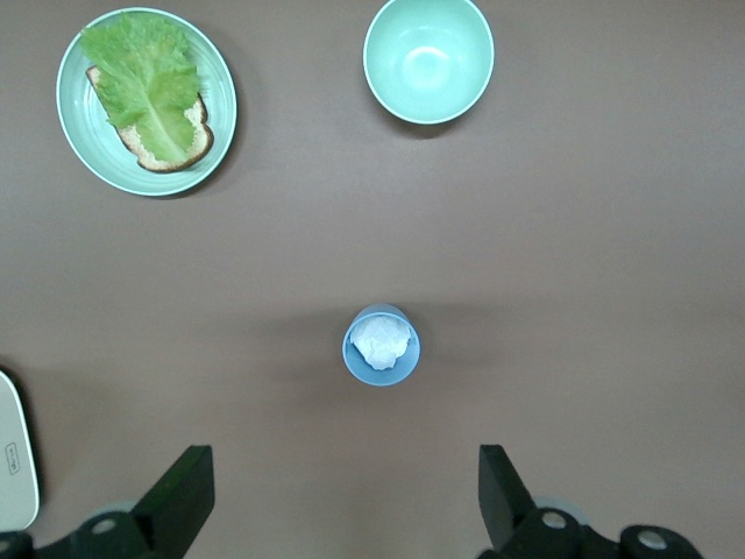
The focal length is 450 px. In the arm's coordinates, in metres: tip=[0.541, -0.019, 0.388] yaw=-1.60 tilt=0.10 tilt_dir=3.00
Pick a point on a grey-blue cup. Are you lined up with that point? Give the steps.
Grey-blue cup: at (381, 345)
Where the gripper would land: (371, 274)
Error right in the picture ≈ 0.011 m
Error up in the picture ≈ -0.071 m
Picture right, in the arm's axes = (cos(yaw), sin(yaw)) = (cos(-1.60), sin(-1.60)) = (-0.029, -1.000)
Picture up, in the arm's axes = (-sin(yaw), cos(yaw)) = (1.000, -0.029)
Move = error right × picture right + error up × picture up = 0.011 × (-0.029, -1.000) + (-0.071) × (1.000, -0.029) = (-0.071, -0.009) m
New position = tip + move = (0.541, -0.019) + (-0.071, -0.009) = (0.470, -0.028) m
Distance to move = √((-0.071)² + (-0.009)²) = 0.072 m
Lined up (within 0.02 m)? 0.072 ≥ 0.02, so no
